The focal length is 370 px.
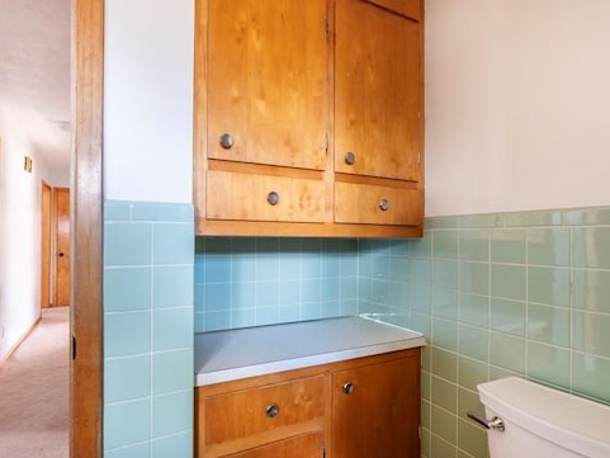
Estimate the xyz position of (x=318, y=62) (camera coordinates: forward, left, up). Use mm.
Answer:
(1276, -42, 567)

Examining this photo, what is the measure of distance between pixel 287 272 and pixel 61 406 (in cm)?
204

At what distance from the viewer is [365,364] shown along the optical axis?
1310 millimetres

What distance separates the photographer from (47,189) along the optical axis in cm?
528

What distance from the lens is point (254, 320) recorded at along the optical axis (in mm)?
1574

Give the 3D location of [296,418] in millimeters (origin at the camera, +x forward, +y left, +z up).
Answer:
(1158, 33, -607)

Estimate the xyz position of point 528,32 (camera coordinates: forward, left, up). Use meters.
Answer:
(1.20, -0.68, 0.60)

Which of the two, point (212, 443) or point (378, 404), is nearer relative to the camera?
point (212, 443)

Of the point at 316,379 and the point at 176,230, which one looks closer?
the point at 176,230

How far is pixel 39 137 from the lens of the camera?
4193 millimetres

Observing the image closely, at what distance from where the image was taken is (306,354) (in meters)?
1.19

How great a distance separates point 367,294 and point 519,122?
95 centimetres

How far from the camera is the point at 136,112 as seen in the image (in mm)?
920

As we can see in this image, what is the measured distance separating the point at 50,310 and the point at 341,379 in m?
5.98

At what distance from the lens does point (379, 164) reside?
1.42 metres

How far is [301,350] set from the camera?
123cm

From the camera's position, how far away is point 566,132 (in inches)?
43.7

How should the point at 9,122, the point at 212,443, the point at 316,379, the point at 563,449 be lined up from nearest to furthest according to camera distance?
1. the point at 563,449
2. the point at 212,443
3. the point at 316,379
4. the point at 9,122

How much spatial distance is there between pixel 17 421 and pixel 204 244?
1951mm

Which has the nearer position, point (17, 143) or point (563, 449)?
point (563, 449)

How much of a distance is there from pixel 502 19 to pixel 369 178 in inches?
25.6

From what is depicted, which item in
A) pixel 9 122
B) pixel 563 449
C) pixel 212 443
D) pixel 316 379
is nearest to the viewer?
pixel 563 449

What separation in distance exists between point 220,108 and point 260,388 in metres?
0.86
